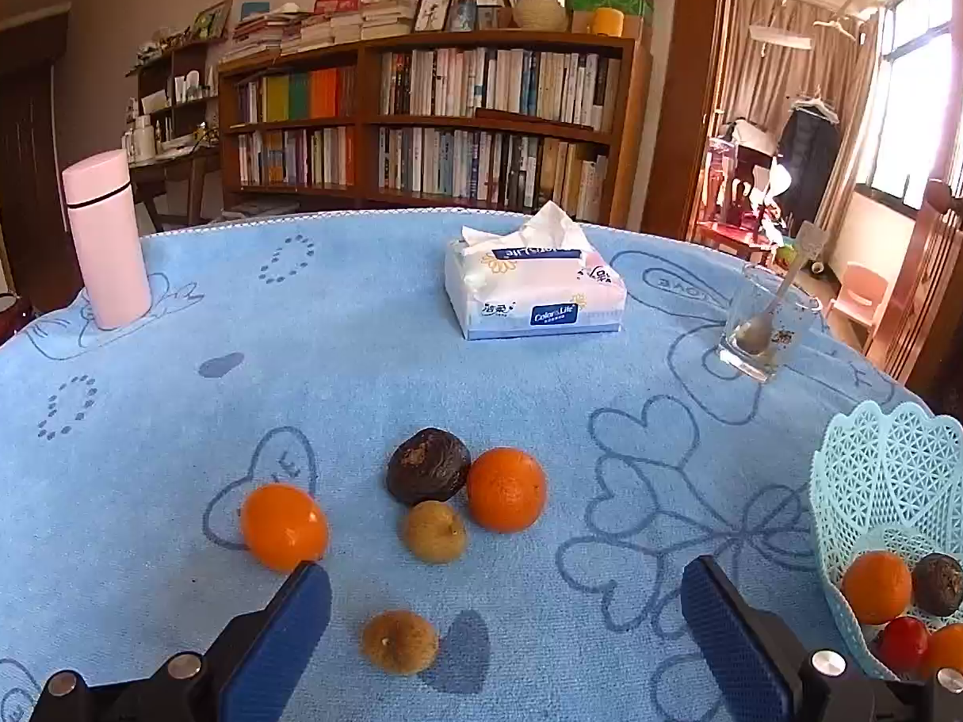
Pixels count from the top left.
What's the minimum gripper opening that fits around the orange seen at (503, 480) (millimetres)? Leave out the unit.
36
Could you check which is nearer to the camera, the dark brown round fruit seen at (429, 466) or the pink cylinder?
dark brown round fruit
For the dark brown round fruit seen at (429, 466), is its width over 30 millimeters? Reply YES or NO.
YES
What's the camera's distance to the orange seen at (503, 480) (millimetres)? Leave out the unit.
212
